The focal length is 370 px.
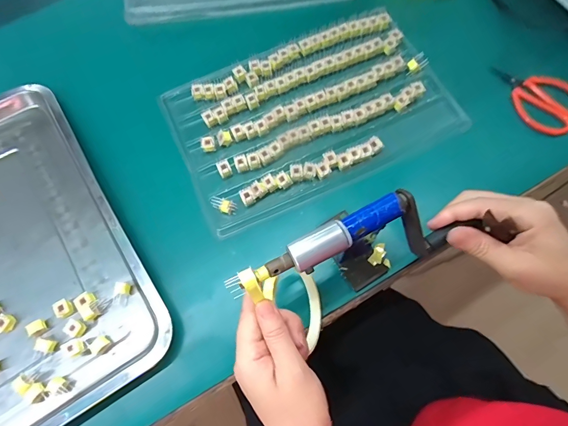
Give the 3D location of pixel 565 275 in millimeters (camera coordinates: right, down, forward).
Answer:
(217, 48, 291)

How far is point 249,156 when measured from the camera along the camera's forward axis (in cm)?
42.2

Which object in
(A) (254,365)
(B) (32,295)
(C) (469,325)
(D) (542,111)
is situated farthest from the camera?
(C) (469,325)

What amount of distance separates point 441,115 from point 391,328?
0.270 meters

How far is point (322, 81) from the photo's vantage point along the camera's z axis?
0.467 metres

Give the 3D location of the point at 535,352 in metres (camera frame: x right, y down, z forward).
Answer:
(0.487, 0.271, 0.728)

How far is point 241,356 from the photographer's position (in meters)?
0.279

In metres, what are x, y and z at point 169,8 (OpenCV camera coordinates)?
(-0.163, -0.291, 0.517)

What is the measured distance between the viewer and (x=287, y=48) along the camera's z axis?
18.42 inches

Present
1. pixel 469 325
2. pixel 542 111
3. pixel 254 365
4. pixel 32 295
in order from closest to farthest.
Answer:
pixel 254 365
pixel 32 295
pixel 542 111
pixel 469 325

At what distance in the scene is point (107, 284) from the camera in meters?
0.389

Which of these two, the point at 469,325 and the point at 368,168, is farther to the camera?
the point at 469,325

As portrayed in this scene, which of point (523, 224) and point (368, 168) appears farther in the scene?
point (368, 168)

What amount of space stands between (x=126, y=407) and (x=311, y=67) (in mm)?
430

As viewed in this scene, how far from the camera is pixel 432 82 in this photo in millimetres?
462

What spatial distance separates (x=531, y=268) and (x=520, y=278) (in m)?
0.011

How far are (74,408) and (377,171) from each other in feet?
1.290

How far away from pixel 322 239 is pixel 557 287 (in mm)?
189

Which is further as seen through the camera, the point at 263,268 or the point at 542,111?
the point at 542,111

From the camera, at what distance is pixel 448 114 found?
1.453 ft

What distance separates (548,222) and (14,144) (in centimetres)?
56.9

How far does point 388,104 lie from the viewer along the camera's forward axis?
0.438m

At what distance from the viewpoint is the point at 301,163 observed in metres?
0.416
